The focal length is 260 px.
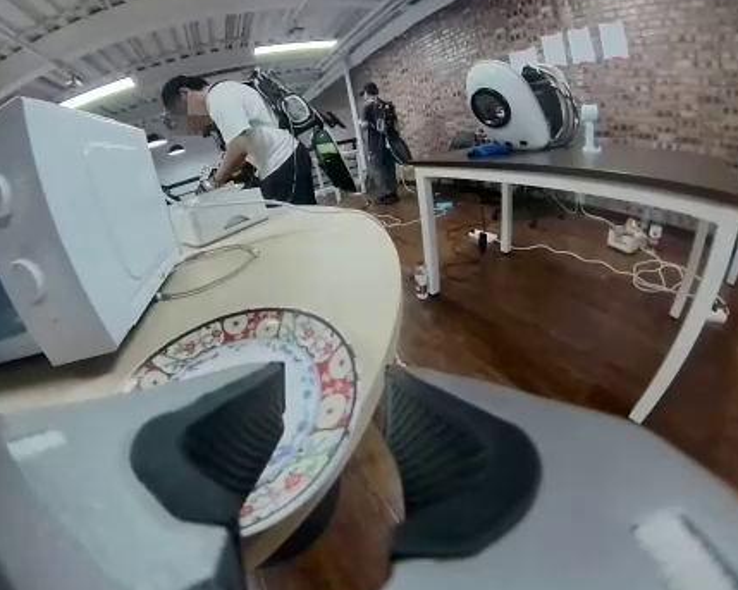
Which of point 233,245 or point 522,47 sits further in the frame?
point 522,47

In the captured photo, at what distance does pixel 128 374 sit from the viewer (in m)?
0.169

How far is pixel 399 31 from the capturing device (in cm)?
233.1

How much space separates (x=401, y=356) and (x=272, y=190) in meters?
0.927

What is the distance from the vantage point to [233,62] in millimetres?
2603

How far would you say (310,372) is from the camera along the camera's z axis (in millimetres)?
162

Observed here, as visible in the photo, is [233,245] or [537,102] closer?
[233,245]

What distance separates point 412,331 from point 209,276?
0.996 metres

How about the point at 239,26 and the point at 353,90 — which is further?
the point at 353,90

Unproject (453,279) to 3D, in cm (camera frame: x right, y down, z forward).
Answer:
(48.4, -8.0, 149.3)

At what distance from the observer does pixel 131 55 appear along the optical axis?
1.545 m

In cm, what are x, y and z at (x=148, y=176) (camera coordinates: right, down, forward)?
(-32.3, -16.4, 27.3)

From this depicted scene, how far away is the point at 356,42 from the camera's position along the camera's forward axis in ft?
9.249

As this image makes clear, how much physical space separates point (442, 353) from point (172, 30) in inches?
160.95

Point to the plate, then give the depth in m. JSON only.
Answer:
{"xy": [239, 348], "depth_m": 0.186}

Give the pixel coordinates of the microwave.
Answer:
(49, 236)

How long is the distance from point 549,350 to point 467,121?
8.598 ft

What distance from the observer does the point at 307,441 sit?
0.123m

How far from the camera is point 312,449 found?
0.386ft
